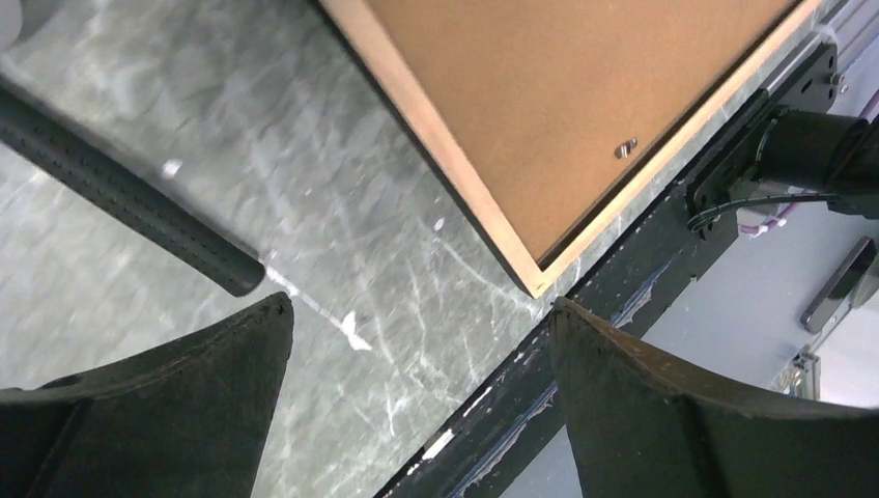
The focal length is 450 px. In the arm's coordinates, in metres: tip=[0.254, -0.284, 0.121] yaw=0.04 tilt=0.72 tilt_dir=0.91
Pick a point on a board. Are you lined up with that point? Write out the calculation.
Board: at (529, 83)
Where the gripper would land if lowered vertically: (328, 221)
Offset right in the picture: about 0.117 m
Offset up in the picture: about 0.069 m
Picture right, in the arm's axes = (cos(yaw), sin(yaw)) = (cos(0.04), sin(0.04)) = (0.999, 0.040)
Picture up, in the arm's axes = (-sin(yaw), cos(yaw)) = (-0.040, 0.999)
Move = offset right * picture right + offset up * picture up = 0.117 * (0.999, 0.040) + 0.069 * (-0.040, 0.999) = (0.114, 0.074) m
Goal = tip + move = (0.254, -0.284) + (0.114, 0.074) = (0.368, -0.210) m
Distance to move = sqrt(0.114^2 + 0.074^2) = 0.136 m
Lined up (within 0.02 m)? 0.136 >= 0.02, so no
